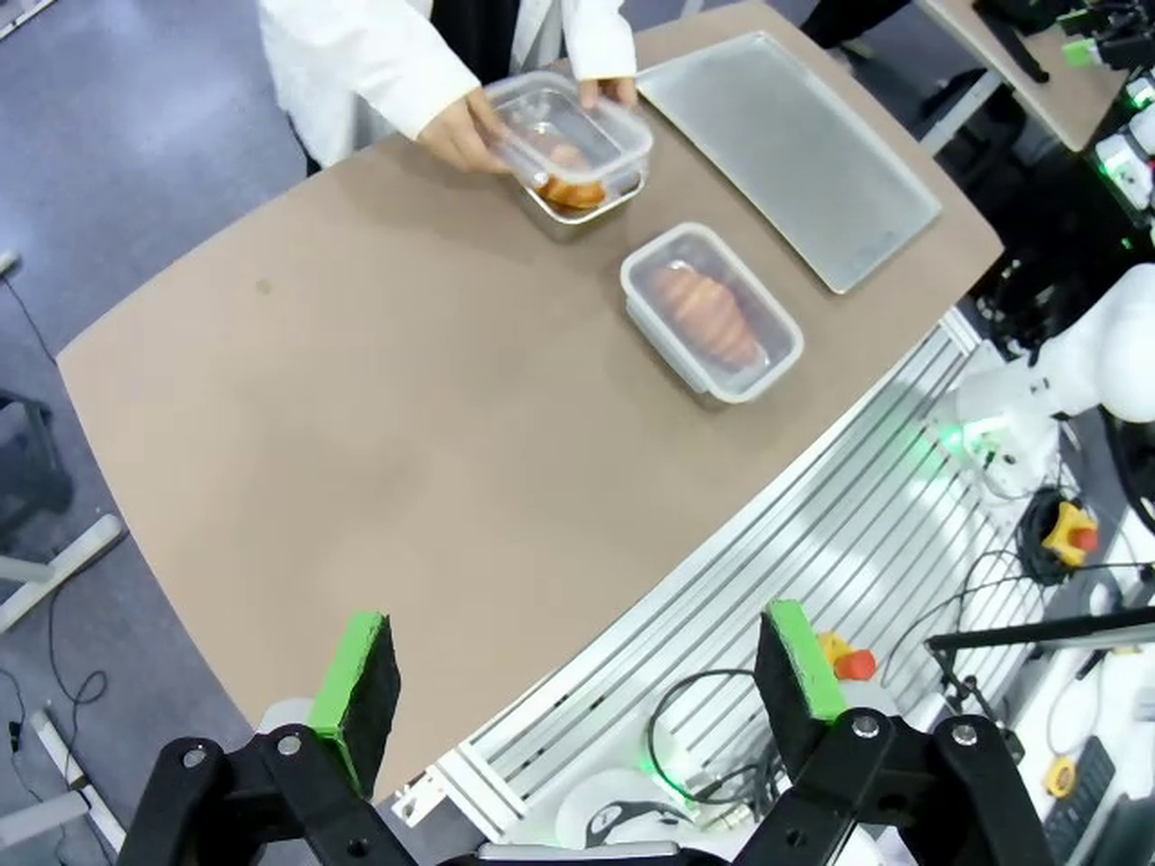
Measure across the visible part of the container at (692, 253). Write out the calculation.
True size ≈ 19.4 cm
Edge pixels: (647, 245), (769, 385)
Size in pixels = √((769 - 647)² + (385 - 245)²) = 186 px
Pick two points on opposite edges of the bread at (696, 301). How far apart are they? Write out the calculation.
True size ≈ 13.9 cm
Edge pixels: (668, 267), (748, 365)
Size in pixels = √((748 - 668)² + (365 - 267)²) = 127 px
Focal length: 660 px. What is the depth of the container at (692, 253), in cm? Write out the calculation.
Distance from the camera = focal length · true size / size in pixels = 660 · 19.4 / 186 = 68.8 cm
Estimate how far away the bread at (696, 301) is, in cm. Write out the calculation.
Distance from the camera = focal length · true size / size in pixels = 660 · 13.9 / 127 = 72.2 cm
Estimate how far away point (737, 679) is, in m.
0.75
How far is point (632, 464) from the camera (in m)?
0.66
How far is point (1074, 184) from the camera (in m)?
1.45
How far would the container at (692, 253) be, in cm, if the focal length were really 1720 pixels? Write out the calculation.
Distance from the camera = focal length · true size / size in pixels = 1720 · 19.4 / 186 = 179.4 cm
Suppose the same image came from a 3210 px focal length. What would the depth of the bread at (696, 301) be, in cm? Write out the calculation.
Distance from the camera = focal length · true size / size in pixels = 3210 · 13.9 / 127 = 351.3 cm
